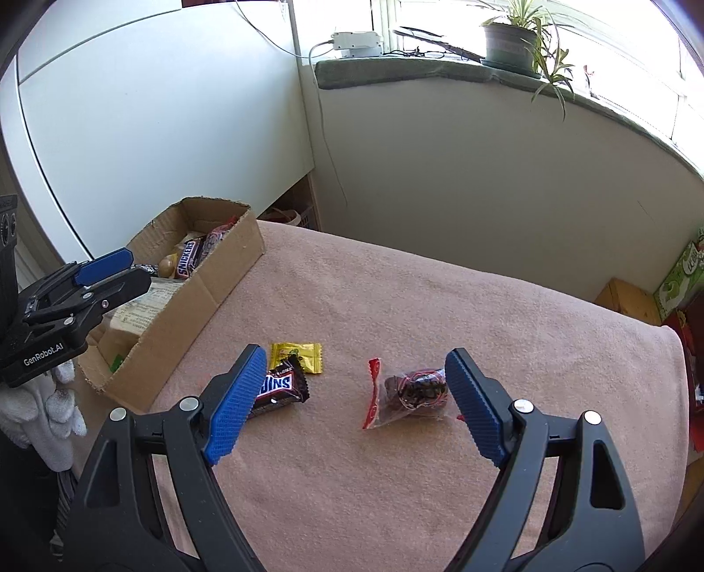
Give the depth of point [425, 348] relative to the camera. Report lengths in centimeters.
21.8 centimeters
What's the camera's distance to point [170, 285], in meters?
0.245 meters
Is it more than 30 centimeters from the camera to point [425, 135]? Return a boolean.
true
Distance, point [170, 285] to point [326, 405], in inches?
8.1 inches
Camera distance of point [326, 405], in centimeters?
19.3 centimeters
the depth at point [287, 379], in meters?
0.195 meters
